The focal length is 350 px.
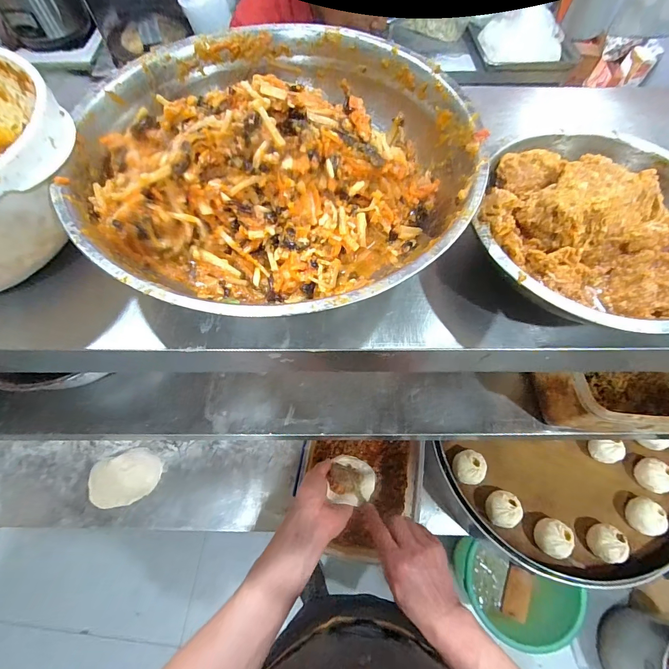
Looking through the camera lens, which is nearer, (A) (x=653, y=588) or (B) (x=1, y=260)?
(B) (x=1, y=260)

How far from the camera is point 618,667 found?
3.214 ft

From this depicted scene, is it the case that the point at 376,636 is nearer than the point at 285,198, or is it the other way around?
the point at 285,198

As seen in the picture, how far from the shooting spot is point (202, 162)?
220 millimetres

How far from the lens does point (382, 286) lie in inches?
6.60

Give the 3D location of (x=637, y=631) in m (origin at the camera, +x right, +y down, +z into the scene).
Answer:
(0.915, 0.898, 1.062)

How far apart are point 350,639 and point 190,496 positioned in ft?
1.323

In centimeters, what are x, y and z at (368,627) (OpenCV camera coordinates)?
(4.2, 36.5, 43.8)

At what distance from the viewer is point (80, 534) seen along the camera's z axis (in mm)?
1152

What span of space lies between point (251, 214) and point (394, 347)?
12.8 centimetres

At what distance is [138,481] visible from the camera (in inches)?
26.31

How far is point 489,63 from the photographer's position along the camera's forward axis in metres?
1.069

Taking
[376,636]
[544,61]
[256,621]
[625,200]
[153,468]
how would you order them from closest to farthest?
1. [625,200]
2. [256,621]
3. [376,636]
4. [153,468]
5. [544,61]

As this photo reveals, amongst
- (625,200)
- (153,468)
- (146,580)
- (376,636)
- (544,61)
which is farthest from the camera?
(146,580)

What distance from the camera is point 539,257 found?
0.228 m

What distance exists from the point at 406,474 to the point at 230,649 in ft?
1.333

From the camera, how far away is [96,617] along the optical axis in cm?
111.1

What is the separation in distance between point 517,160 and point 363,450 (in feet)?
1.928

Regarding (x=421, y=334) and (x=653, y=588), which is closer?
(x=421, y=334)

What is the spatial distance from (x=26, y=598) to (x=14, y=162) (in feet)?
4.778

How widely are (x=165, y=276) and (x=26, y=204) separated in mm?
77

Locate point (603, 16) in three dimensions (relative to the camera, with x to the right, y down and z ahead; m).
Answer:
(0.955, -1.128, 1.248)

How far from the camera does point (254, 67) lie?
276mm
